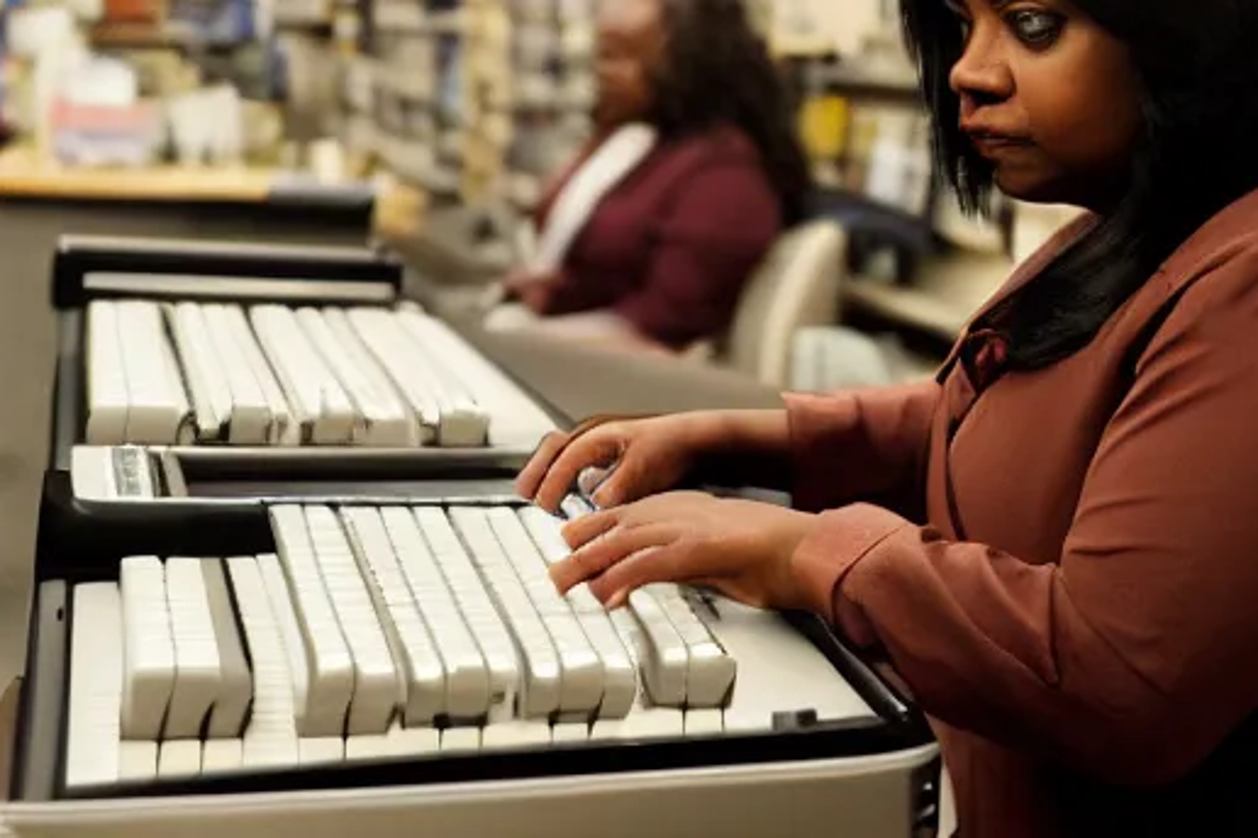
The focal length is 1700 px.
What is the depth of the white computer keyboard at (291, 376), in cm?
143.9
